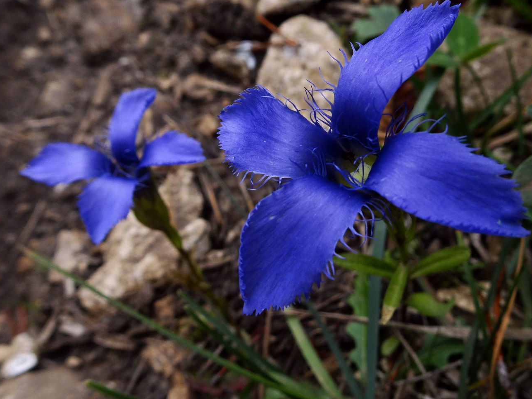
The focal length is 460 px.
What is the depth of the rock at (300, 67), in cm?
24.6
